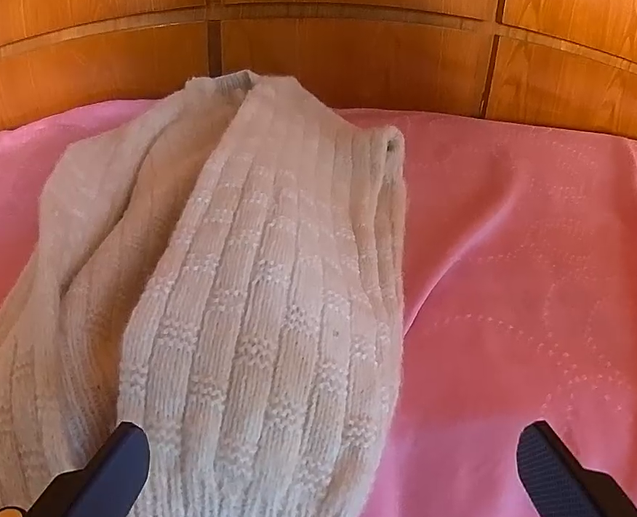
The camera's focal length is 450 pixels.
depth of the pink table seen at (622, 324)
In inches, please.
Estimated at 9.5 inches.
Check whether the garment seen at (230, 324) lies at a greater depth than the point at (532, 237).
no
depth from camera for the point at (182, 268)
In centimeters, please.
I'd estimate 16.6 centimeters.
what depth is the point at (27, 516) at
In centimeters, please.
Roughly 5.8 centimeters.
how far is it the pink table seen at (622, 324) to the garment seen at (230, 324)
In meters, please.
0.247 meters or so.
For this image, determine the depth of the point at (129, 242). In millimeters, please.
Depth: 212 millimeters.
